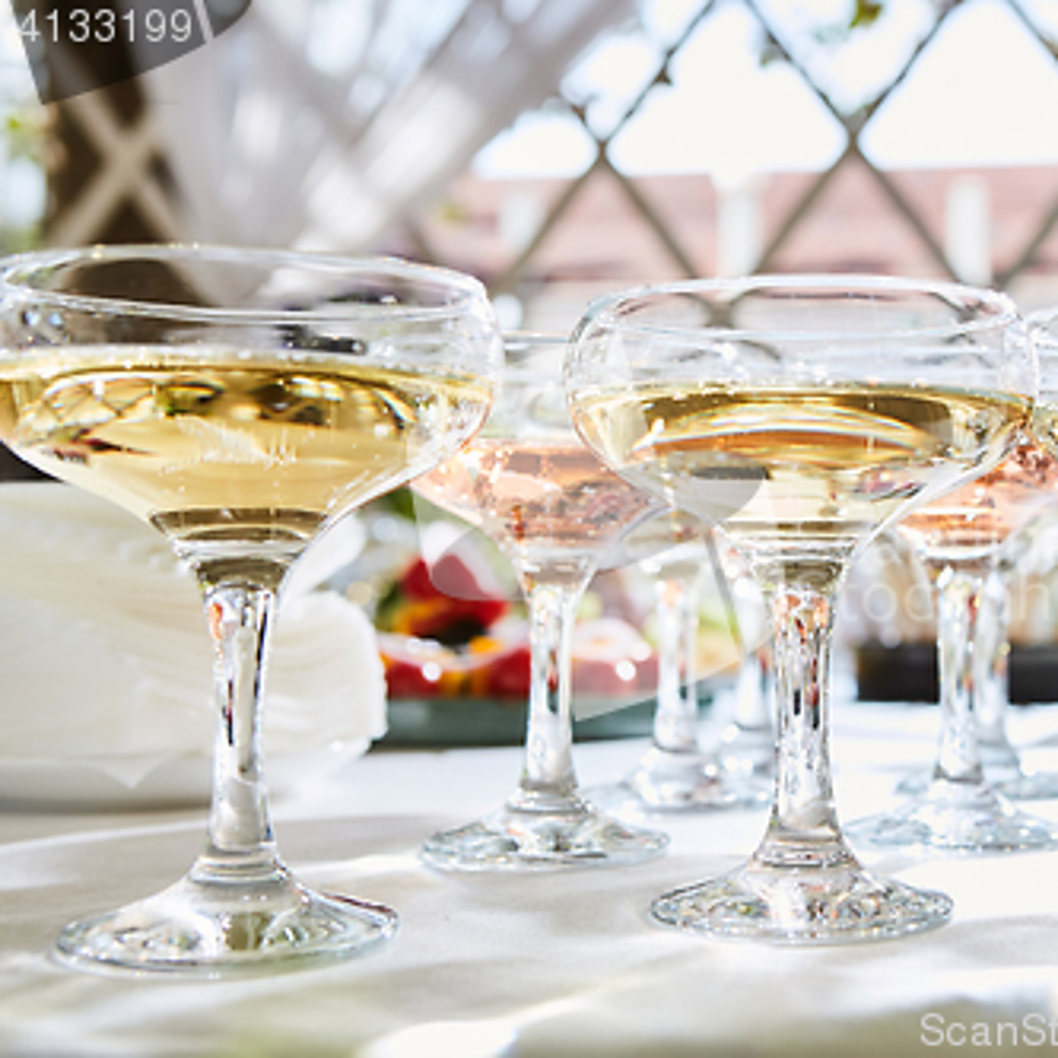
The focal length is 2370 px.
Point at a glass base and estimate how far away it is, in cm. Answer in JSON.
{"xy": [227, 932], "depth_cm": 44.7}
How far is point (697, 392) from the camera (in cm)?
47.6
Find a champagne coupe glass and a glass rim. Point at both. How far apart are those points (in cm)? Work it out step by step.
Champagne coupe glass: at (799, 506), depth ~ 49.4 cm
Glass rim: at (799, 281), depth ~ 48.7 cm
Difference across the image ~ 4.6 cm
Depth difference = 49.4 - 48.7 = 0.7 cm
Total distance = sqrt(difference across the image**2 + depth difference**2) = sqrt(4.6**2 + 0.7**2) = 4.7 cm
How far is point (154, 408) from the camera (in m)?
0.462
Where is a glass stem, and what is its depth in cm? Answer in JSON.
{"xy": [239, 732], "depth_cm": 47.9}
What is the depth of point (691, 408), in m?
0.480
